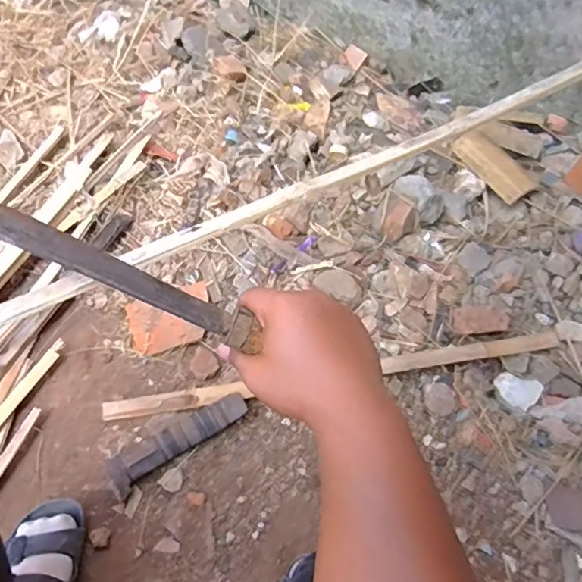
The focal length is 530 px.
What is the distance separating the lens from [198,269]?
1027mm

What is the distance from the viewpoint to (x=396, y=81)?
1.381m

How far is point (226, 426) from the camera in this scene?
834mm

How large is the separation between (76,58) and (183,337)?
2.686ft

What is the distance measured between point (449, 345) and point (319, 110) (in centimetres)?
62.4

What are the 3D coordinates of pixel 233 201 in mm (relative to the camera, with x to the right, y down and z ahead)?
(-114, -173, 1041)

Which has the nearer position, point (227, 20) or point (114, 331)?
point (114, 331)

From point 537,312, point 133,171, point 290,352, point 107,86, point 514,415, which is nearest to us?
point 290,352

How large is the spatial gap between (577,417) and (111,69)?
1243mm

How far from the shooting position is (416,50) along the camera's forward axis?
4.397 feet

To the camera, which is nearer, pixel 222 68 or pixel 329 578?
pixel 329 578

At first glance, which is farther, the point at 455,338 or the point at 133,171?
the point at 133,171

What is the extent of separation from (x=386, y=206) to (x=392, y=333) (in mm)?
270

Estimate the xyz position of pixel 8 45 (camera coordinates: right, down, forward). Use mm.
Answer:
(-727, -630, 1359)

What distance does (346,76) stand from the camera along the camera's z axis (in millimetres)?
1342

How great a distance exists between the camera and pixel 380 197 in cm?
110.2

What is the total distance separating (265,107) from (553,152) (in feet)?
2.200

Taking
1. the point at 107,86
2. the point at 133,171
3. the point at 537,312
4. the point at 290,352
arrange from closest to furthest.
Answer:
the point at 290,352
the point at 537,312
the point at 133,171
the point at 107,86

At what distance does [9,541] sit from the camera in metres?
0.692

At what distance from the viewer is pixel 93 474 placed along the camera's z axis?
2.586 ft

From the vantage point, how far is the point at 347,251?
104.7 centimetres

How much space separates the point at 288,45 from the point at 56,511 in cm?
119.1

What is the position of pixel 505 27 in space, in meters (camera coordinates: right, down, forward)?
(0.463, -0.569, 1.201)
